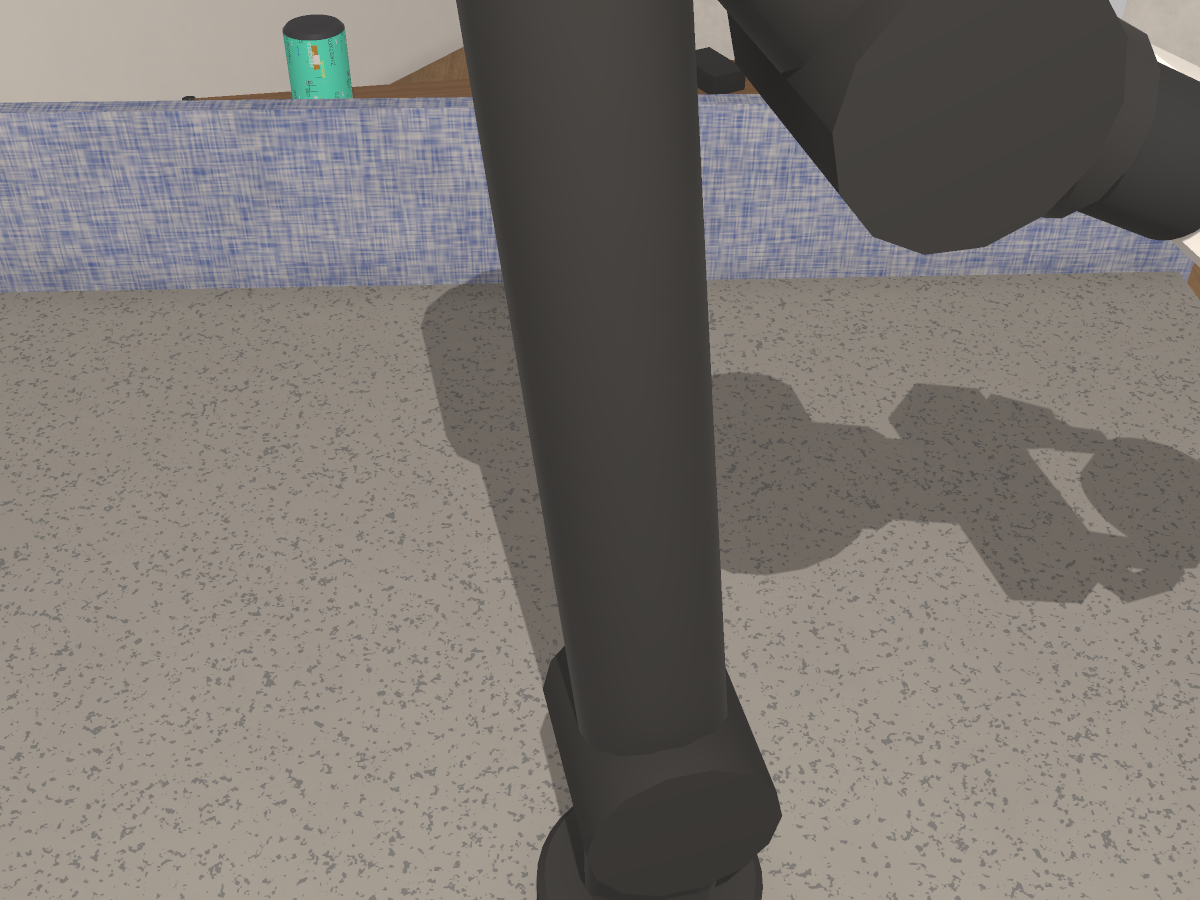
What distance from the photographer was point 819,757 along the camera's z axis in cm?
75.5

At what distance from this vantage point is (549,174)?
1.213 feet

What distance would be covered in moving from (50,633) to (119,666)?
0.192 feet

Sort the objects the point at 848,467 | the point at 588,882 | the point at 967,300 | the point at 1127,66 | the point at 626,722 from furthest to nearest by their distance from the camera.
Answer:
the point at 967,300 > the point at 848,467 > the point at 588,882 > the point at 626,722 > the point at 1127,66

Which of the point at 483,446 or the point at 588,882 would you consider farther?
the point at 483,446

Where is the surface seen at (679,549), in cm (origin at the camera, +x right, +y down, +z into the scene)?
(2.9, 3.6, 47.2)

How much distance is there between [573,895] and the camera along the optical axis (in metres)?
0.645

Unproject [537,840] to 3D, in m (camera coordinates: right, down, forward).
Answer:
(-0.034, 0.214, 0.710)

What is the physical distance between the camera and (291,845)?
0.706m

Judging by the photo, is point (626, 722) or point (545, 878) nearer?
point (626, 722)

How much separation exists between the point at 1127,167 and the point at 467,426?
0.653 m

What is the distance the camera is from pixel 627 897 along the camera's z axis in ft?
2.019

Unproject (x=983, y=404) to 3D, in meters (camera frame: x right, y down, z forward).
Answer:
(0.303, -0.036, 1.023)

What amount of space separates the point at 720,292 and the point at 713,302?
0.059 feet

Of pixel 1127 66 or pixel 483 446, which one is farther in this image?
pixel 483 446

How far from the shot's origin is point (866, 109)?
1.147 ft

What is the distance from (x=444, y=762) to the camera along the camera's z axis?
0.750 metres

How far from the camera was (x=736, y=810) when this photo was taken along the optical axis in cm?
55.6

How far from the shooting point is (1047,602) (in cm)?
85.4

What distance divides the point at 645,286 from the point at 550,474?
9.1 cm

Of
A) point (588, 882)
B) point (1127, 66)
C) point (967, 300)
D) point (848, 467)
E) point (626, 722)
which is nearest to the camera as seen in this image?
point (1127, 66)

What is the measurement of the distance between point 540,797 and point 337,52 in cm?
94.1

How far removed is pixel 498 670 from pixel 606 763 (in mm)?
262
